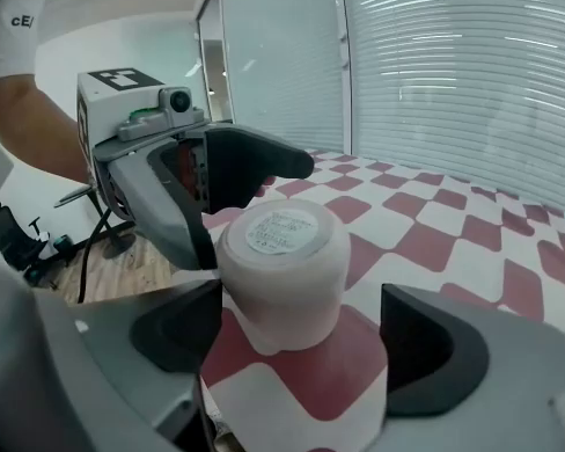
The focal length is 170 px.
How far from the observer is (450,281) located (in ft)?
0.429

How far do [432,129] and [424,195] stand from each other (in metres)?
0.256

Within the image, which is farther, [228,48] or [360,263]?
[228,48]

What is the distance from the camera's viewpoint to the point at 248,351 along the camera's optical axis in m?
0.129

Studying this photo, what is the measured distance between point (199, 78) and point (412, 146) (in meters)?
2.513

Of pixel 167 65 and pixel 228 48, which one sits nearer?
pixel 228 48

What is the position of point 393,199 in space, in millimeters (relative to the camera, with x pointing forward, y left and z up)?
(274, -196, 43)

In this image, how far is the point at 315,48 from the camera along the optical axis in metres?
0.466

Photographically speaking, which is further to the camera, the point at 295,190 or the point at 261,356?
the point at 295,190

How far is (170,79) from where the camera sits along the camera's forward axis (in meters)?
1.499

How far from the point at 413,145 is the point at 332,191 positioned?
0.333 m

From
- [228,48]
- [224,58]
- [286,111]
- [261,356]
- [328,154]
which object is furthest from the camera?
[224,58]

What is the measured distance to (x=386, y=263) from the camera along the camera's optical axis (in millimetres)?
173

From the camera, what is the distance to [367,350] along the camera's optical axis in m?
0.111

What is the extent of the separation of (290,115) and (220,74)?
1.944m

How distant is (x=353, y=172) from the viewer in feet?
1.365

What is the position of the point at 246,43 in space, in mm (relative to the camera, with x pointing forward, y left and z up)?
(759, 267, 1129)

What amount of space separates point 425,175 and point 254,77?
108.5cm

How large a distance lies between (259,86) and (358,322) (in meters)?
1.166

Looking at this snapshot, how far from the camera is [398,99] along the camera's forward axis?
365mm

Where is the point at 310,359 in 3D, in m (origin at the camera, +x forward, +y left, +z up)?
(0.116, -0.019, -0.100)

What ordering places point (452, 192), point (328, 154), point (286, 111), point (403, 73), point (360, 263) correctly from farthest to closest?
point (286, 111) > point (328, 154) > point (403, 73) > point (452, 192) > point (360, 263)

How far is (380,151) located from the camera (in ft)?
1.625
